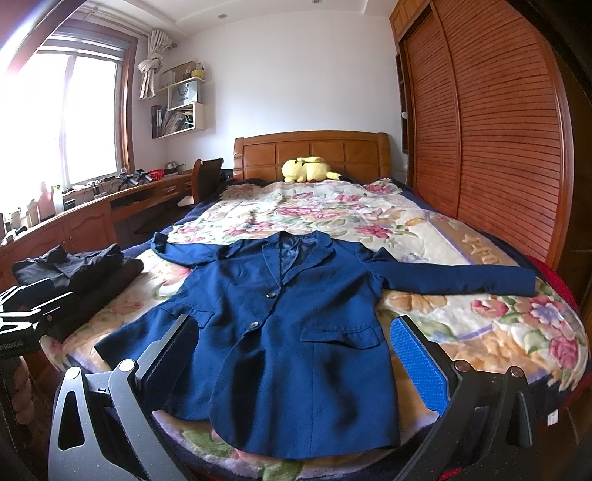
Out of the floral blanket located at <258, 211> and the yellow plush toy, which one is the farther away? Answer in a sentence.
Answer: Of the two, the floral blanket and the yellow plush toy, the farther is the yellow plush toy.
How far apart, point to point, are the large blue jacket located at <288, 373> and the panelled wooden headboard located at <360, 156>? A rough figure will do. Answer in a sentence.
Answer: The vector from the large blue jacket located at <288, 373> to the panelled wooden headboard located at <360, 156> has a length of 1.8 m.
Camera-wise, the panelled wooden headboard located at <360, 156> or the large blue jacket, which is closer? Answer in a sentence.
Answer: Comparing how far the panelled wooden headboard located at <360, 156> and the large blue jacket are from the camera, the nearer is the large blue jacket.
